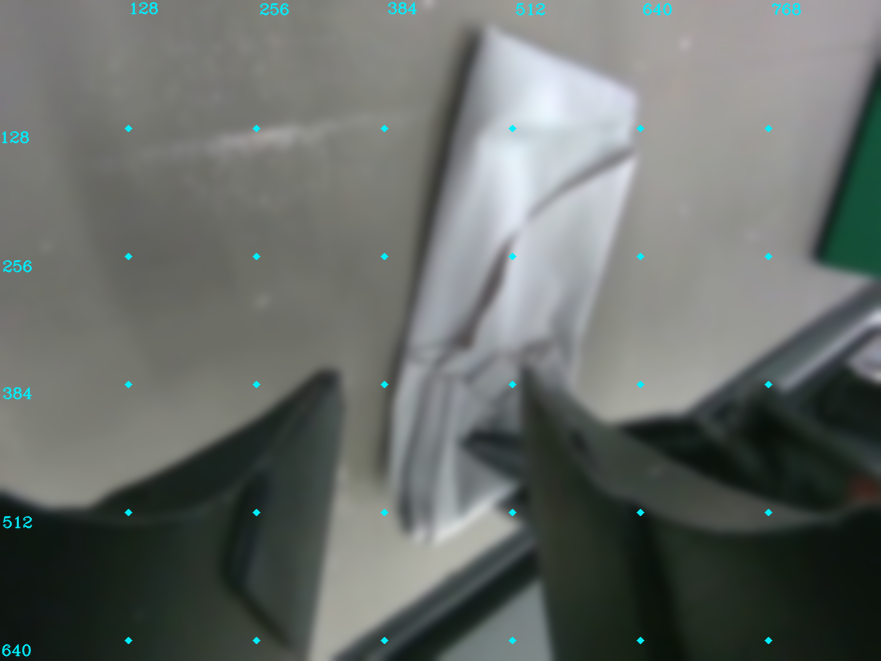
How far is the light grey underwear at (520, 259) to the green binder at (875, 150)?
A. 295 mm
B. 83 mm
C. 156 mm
A.
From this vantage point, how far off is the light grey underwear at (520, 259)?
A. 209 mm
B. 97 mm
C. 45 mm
A.
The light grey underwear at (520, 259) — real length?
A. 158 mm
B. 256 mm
A.
